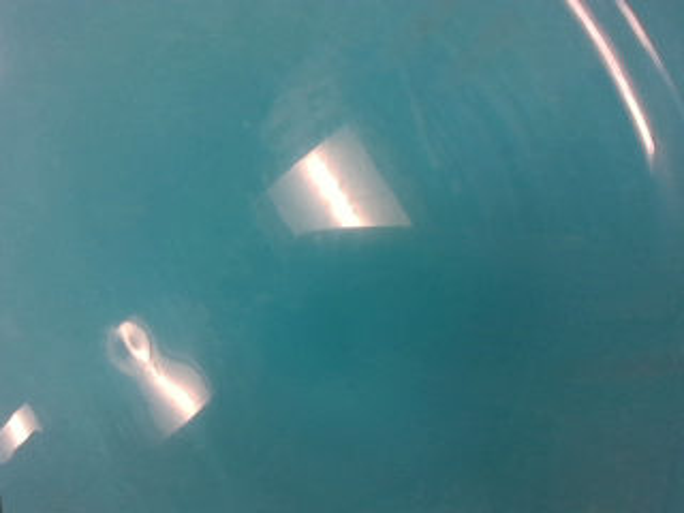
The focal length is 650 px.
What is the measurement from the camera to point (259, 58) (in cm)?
8.5

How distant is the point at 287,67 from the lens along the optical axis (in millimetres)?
84

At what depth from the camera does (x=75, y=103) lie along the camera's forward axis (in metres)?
0.095

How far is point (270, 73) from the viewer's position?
0.277 feet

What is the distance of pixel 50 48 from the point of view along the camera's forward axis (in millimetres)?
96

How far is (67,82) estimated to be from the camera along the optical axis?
0.314 feet
